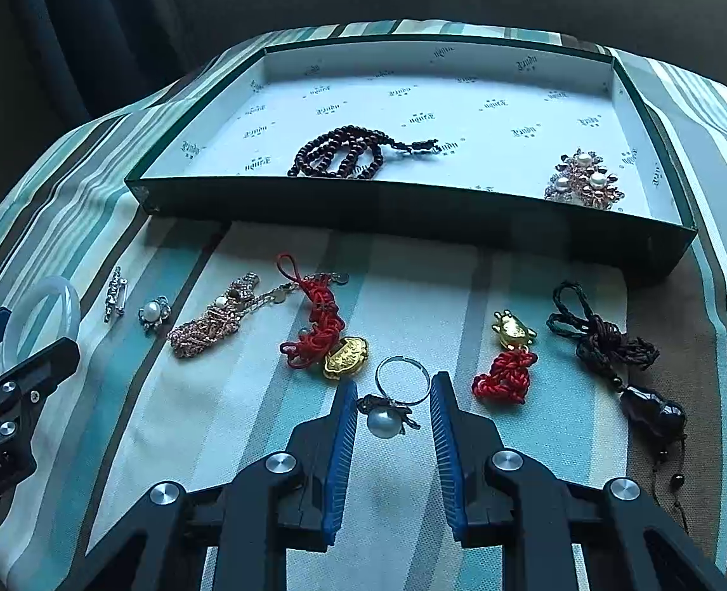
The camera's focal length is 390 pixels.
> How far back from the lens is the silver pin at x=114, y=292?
0.197 metres
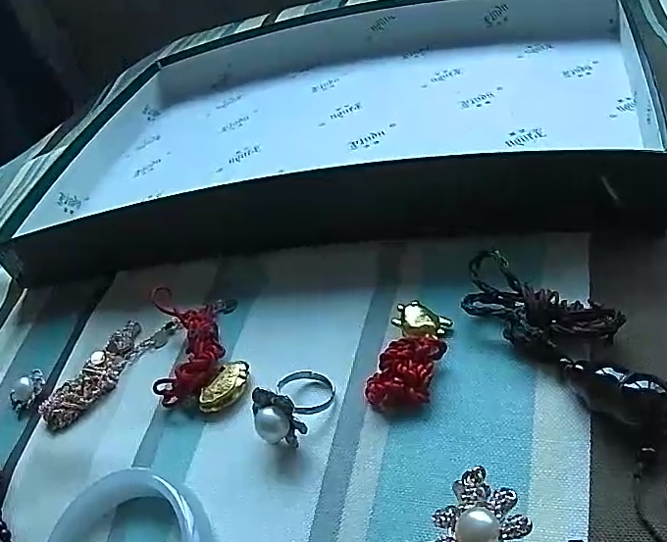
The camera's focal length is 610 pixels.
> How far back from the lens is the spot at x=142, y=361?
0.233 metres
